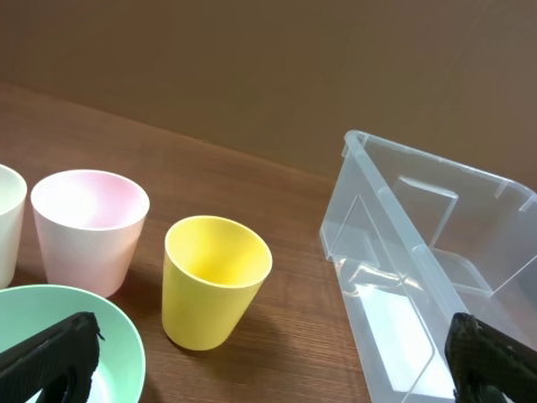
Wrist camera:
**Question:** I need to line up with the yellow cup at (x=218, y=255). How far sideways?
**Answer:** About 46mm left.

**Question:** From the wrist camera view, how far is the pink cup at (x=91, y=205) from the fingertips?
**Answer:** The fingertips are 251mm from the pink cup at (x=91, y=205).

**Question:** I need the approach-axis distance from the fingertips to the yellow cup at (x=218, y=255).
**Answer:** 179mm along the approach axis.

